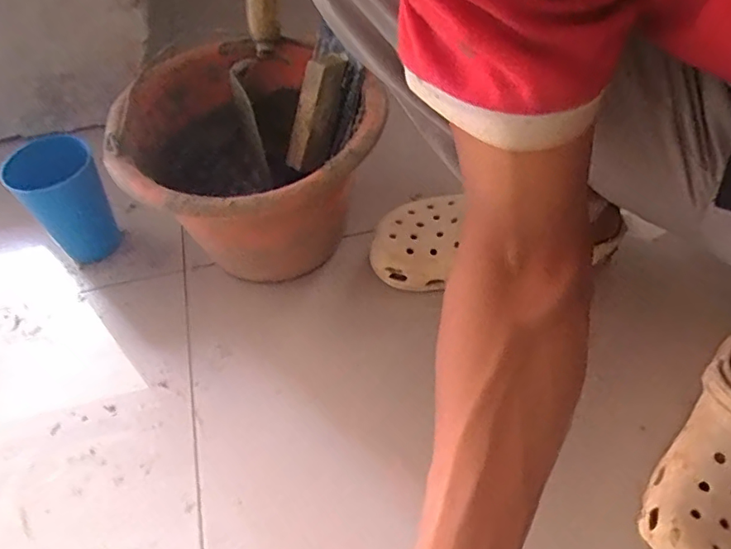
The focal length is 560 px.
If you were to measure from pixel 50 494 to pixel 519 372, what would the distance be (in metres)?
0.392

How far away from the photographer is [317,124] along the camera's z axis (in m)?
0.531

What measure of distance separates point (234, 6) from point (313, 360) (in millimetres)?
832

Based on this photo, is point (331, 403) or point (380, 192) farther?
point (380, 192)

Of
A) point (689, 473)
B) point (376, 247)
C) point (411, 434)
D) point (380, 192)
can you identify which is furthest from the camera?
point (380, 192)

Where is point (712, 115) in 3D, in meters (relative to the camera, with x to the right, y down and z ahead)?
(0.226, -0.104, 0.364)

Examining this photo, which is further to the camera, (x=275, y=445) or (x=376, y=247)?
(x=376, y=247)

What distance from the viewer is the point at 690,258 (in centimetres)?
56.0

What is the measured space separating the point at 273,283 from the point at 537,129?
37.3 cm

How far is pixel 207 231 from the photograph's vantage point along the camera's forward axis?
46.6 centimetres

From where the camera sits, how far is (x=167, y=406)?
499 mm

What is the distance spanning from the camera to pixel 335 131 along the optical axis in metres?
0.539

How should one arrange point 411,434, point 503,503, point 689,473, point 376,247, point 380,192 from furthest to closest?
1. point 380,192
2. point 376,247
3. point 411,434
4. point 689,473
5. point 503,503

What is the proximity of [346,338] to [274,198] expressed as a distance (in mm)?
170

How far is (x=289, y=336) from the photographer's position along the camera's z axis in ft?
1.804

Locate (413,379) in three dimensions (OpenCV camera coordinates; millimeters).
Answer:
(43, 96, 509)

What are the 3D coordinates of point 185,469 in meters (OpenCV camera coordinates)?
(-0.151, 0.163, 0.467)

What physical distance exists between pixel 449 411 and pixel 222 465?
23.2 centimetres

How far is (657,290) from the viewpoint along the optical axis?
55.8 centimetres

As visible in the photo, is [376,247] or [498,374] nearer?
[498,374]

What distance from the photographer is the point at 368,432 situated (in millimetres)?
494

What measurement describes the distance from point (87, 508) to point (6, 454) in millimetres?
95

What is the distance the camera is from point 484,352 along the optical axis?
0.328 metres
